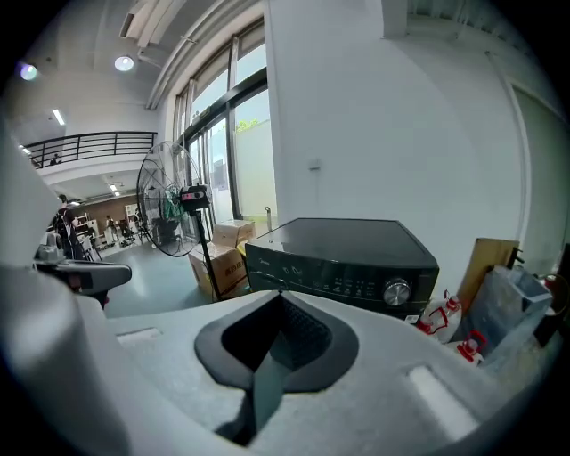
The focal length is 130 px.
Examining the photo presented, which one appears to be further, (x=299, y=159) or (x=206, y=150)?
(x=206, y=150)

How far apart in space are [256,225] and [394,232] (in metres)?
1.580

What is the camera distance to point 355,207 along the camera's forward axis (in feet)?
2.938

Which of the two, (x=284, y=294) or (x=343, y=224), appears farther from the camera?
(x=343, y=224)

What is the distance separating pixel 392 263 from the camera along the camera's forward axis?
0.812 ft

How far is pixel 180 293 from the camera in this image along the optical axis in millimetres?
1278

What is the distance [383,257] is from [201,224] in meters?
0.998

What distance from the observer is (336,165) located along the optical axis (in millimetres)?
897

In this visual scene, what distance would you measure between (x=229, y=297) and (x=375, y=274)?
1.412m

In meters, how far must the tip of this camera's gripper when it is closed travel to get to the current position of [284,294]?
0.011

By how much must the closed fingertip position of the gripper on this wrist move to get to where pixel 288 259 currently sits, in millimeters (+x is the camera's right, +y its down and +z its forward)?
(21, 43, 267)

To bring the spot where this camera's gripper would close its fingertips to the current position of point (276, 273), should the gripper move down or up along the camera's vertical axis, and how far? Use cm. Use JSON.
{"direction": "down", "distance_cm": 10.0}

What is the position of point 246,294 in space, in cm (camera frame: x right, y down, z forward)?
(-39.7, 73.7, 132.2)

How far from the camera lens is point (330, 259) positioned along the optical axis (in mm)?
311

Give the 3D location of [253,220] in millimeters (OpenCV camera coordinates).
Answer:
(-415, -72, 1834)

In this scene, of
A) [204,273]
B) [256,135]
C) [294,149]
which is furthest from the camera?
[256,135]

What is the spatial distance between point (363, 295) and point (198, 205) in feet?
3.054

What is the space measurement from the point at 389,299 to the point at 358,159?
89.5 cm

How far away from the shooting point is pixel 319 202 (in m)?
1.033

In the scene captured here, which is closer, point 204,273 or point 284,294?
point 284,294

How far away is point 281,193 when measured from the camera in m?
1.185

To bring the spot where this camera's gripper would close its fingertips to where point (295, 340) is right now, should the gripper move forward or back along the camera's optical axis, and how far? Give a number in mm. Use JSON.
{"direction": "back", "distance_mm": 24}

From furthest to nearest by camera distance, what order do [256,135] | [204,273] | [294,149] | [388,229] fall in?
[256,135] → [204,273] → [294,149] → [388,229]

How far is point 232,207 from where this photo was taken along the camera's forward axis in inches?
77.07

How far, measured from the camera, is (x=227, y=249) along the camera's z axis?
1337 mm

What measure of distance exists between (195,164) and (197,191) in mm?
2249

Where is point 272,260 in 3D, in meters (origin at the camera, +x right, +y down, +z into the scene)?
(-0.032, 0.109, 0.410)
